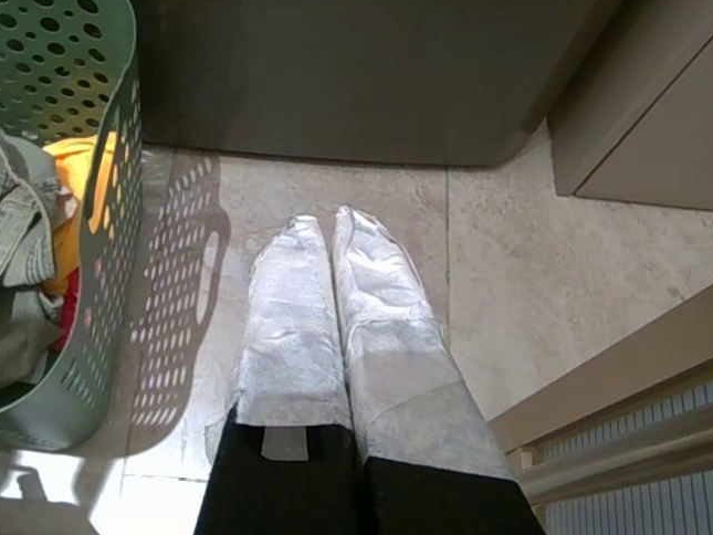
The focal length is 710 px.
the spot at pixel (595, 460) observed depth = 52.7 cm
further back: the spot at pixel (551, 335) or the spot at pixel (8, 9) = the spot at pixel (551, 335)
d(the spot at pixel (595, 460), the spot at pixel (551, 335)) = 32.1 cm
measured depth of the spot at pixel (495, 291) = 84.8 cm
the spot at pixel (548, 195) or the spot at pixel (630, 472) farther away = the spot at pixel (548, 195)
depth of the spot at pixel (408, 30) = 64.8 cm
